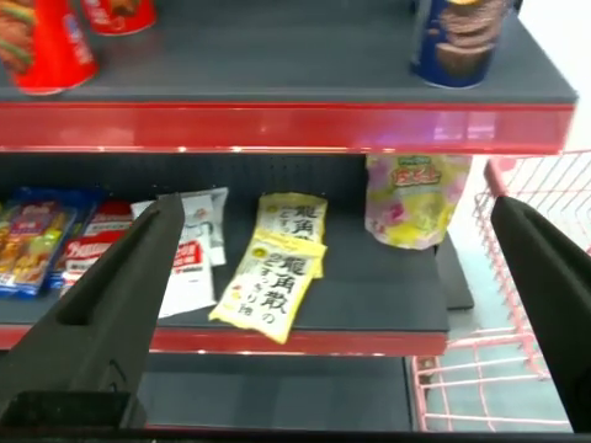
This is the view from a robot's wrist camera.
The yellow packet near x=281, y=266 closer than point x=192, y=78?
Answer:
no
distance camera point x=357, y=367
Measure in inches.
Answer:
39 inches
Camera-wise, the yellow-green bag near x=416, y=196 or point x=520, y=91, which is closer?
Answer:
point x=520, y=91
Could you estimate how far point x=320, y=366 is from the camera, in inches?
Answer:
39 inches
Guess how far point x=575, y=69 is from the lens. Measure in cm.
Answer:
228 centimetres
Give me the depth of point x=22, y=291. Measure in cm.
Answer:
69 centimetres
